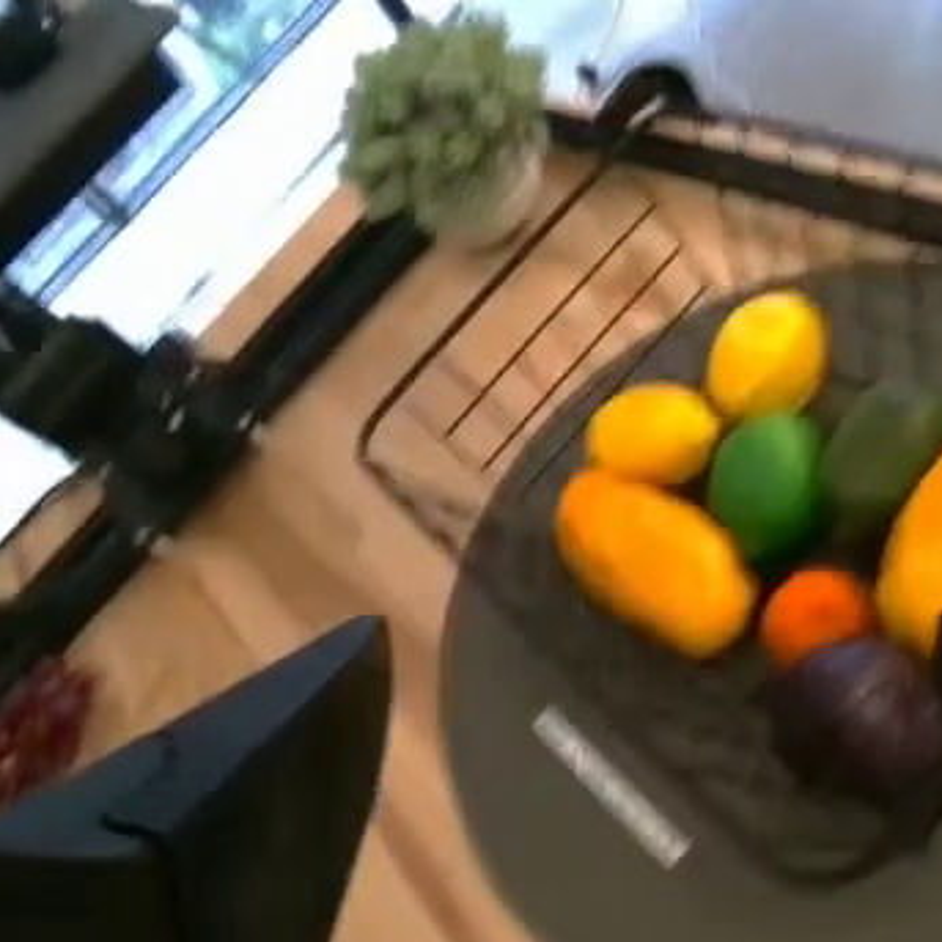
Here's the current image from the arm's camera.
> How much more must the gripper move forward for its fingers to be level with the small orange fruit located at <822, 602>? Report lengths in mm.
222 mm along the approach axis.
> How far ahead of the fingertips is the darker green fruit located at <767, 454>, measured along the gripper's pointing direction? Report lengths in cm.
27.5 cm along the approach axis.
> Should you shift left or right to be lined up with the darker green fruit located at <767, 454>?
Right, that's it.
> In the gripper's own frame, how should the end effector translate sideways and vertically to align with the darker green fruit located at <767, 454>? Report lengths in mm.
The in-plane displacement from the gripper axis to the darker green fruit located at <767, 454> amounts to 67 mm to the right and 64 mm down.
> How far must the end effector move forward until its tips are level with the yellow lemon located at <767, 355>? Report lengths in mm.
About 318 mm, forward only.
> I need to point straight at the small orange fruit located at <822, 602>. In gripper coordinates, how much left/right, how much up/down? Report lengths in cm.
Go 8.2 cm to the right and 10.9 cm down.
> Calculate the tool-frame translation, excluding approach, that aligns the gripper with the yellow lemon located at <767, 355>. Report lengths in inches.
In gripper coordinates, pointing the fingers straight at the yellow lemon located at <767, 355> calls for a shift of 2.9 in to the right and 1.2 in down.
